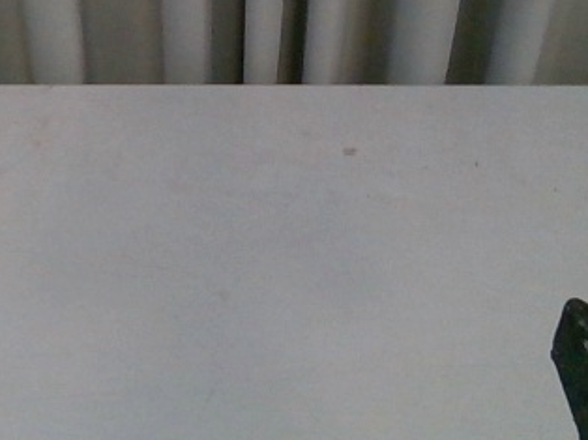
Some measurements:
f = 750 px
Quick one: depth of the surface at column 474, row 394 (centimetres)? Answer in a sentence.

Relative to the camera, the surface at column 474, row 394 sits at a depth of 33.8 cm.

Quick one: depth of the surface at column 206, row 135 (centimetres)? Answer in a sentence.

Relative to the camera, the surface at column 206, row 135 sits at a depth of 50.3 cm.

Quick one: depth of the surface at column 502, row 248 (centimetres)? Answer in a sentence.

Relative to the camera, the surface at column 502, row 248 sits at a depth of 42.3 cm.

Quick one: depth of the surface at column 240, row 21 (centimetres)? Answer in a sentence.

Relative to the camera, the surface at column 240, row 21 sits at a depth of 57.9 cm.

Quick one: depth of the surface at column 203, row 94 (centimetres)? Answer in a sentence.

Relative to the camera, the surface at column 203, row 94 sits at a depth of 55.4 cm.

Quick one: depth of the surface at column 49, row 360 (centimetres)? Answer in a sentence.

Relative to the camera, the surface at column 49, row 360 sits at a depth of 33.0 cm.

